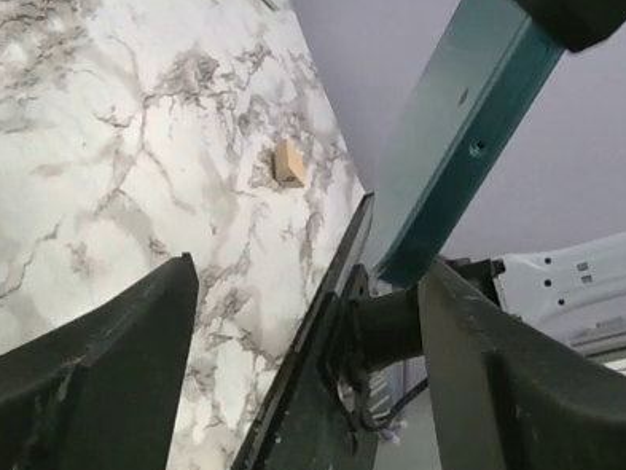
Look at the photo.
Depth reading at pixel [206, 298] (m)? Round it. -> ~0.37 m.
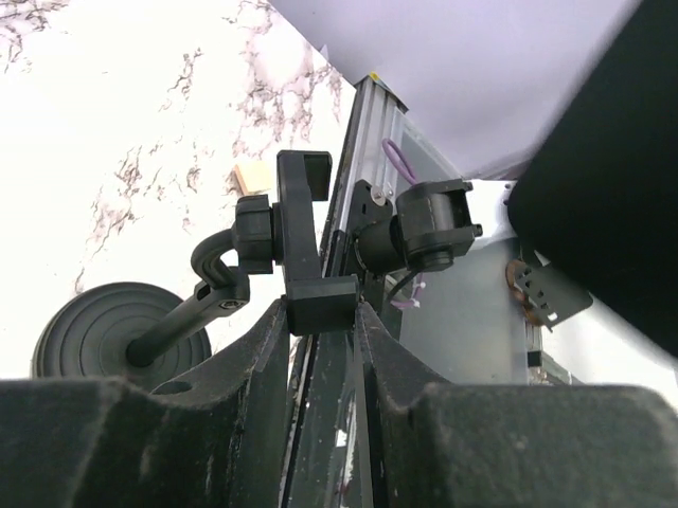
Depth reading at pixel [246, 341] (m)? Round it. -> ~0.10 m.
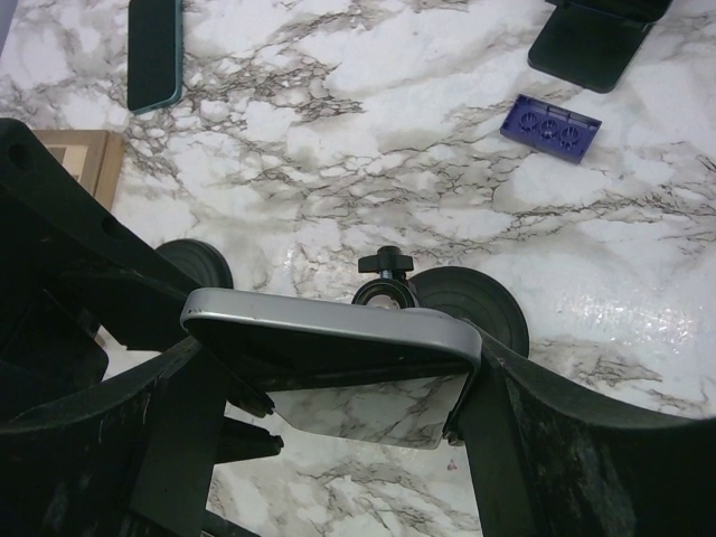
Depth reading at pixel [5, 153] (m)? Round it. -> ~0.12 m.
